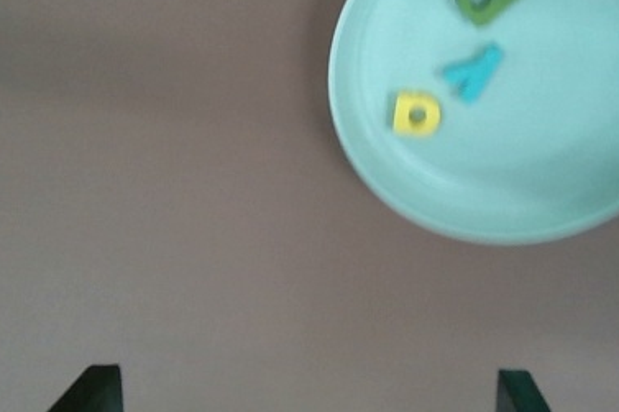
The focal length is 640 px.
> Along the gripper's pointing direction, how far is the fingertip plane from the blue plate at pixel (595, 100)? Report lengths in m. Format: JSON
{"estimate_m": 0.194}
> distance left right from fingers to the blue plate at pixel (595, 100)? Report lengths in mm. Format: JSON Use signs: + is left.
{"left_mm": -144}
